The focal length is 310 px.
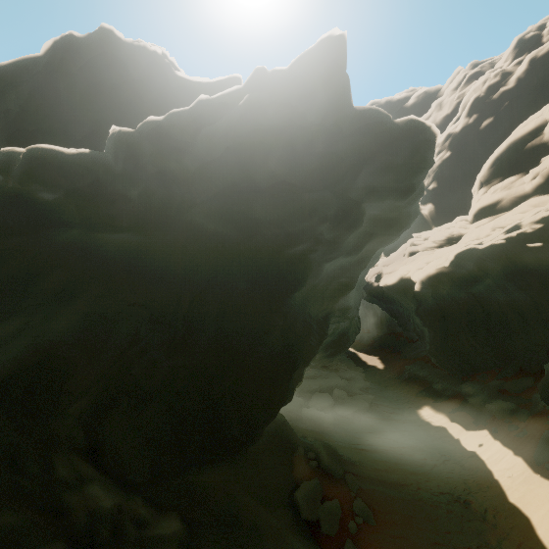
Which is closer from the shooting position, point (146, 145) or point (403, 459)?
point (146, 145)

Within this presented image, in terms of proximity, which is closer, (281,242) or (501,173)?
(281,242)

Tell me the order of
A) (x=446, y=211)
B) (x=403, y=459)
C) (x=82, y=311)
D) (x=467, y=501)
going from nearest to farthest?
(x=82, y=311)
(x=467, y=501)
(x=403, y=459)
(x=446, y=211)

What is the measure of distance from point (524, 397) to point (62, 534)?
2253cm

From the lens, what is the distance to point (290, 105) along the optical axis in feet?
40.2

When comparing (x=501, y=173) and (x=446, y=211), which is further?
(x=446, y=211)

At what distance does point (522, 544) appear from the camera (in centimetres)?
1025

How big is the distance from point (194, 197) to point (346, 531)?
13988 millimetres

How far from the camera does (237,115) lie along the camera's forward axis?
1163 centimetres

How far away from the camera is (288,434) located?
13286mm

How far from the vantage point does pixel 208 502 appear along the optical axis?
378 inches

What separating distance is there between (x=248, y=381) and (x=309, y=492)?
442 cm

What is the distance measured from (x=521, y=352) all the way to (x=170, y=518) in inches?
924

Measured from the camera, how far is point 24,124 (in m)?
35.6

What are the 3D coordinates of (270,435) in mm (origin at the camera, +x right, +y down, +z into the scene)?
(-150, 6682, 12886)

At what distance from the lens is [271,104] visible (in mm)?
11999

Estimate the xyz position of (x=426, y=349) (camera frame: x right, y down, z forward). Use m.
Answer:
(14.67, 7.19, 29.31)

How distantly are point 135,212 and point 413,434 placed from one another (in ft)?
65.3

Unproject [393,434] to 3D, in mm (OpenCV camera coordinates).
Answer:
(6974, 9334, 17806)

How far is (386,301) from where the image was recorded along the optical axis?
119 ft

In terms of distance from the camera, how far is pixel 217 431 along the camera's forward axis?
1052cm

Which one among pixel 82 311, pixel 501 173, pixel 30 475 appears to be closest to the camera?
pixel 30 475

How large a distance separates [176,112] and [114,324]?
372 inches
